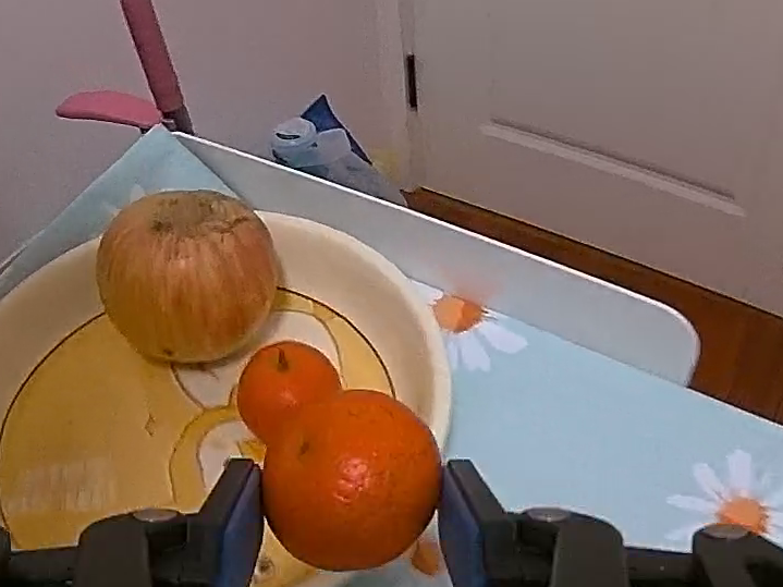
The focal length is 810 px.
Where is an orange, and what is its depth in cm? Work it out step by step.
Position in the image: (354, 474)
Opposite edges: (351, 390), (351, 569)
Apparent size = 569 - 390 = 179 px
True size ≈ 3.2 cm
Distance = focal length · true size / apparent size = 810 · 3.2 / 179 = 14.5 cm
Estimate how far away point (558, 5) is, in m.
1.175
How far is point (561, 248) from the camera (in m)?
1.469
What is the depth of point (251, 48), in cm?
115.5
